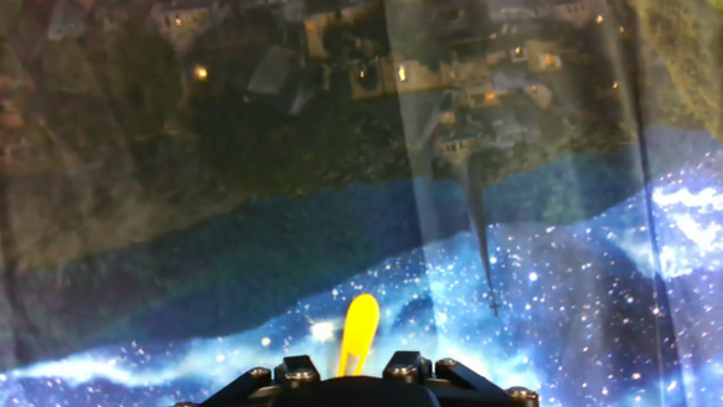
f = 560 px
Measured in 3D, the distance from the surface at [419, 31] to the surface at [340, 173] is 9 cm.
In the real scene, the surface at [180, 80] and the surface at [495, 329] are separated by 22 cm, point to point.
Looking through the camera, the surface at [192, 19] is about 30 cm away.
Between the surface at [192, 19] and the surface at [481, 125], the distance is 17 cm.
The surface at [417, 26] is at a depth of 31 cm.
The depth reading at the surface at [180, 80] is 30 cm.
